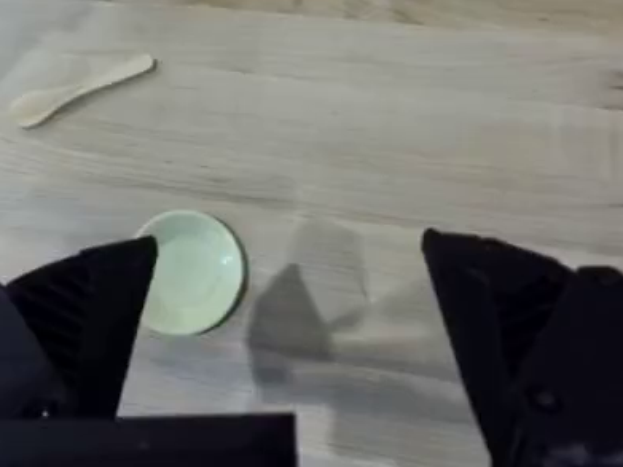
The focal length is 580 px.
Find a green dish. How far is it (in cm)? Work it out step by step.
Position in the image: (191, 273)
Opposite edges: (189, 210), (198, 334)
Size in pixels = sqrt((198 - 189)**2 + (334 - 210)**2) = 124 px
Physical size ~ 7.9 cm
Depth = focal length * physical size / size in pixels = 580 * 7.9 / 124 = 37.0 cm
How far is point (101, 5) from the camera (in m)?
0.426
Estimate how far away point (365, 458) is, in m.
0.347
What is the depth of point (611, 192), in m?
0.355
